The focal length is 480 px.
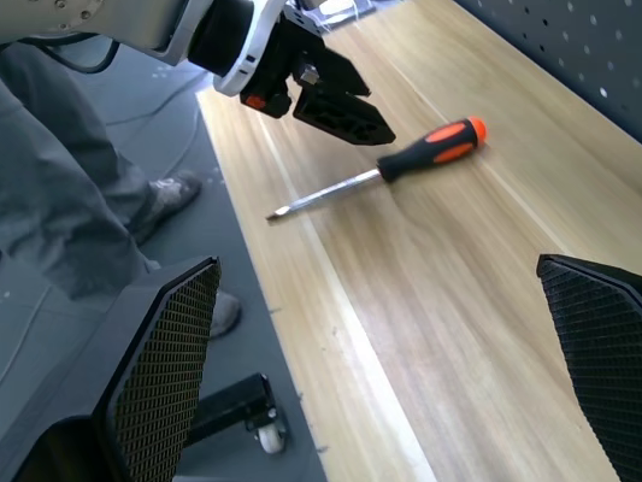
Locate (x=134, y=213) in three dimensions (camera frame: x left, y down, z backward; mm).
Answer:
(479, -70, -1232)

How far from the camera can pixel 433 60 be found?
43.7 cm

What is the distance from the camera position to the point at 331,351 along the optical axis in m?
0.300

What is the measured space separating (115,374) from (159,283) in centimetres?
2.2

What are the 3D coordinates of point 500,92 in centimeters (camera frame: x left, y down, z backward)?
(-15.0, -12.4, -38.9)

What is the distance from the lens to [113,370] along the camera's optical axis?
0.206 ft

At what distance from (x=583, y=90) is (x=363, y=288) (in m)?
0.235

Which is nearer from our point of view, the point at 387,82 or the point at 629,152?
the point at 629,152

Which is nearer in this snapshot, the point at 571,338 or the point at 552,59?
the point at 571,338

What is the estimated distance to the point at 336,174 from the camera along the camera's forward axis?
15.10 inches

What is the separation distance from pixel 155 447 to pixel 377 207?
0.973 ft

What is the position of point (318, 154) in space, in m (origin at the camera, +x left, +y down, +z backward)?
(0.002, -0.073, -0.402)

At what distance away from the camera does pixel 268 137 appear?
432 mm

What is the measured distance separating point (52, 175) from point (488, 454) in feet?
2.455

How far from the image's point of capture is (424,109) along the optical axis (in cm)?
40.1

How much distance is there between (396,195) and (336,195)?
47 mm

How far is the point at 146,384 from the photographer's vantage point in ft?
0.223

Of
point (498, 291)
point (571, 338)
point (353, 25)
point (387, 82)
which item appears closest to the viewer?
point (571, 338)

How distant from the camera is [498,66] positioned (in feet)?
1.340

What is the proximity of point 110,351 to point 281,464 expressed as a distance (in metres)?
0.921

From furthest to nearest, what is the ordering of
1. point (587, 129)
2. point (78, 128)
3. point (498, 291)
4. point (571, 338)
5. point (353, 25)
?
point (78, 128) > point (353, 25) > point (587, 129) > point (498, 291) > point (571, 338)

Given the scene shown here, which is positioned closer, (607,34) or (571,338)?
(571,338)

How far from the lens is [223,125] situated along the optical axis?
18.03 inches
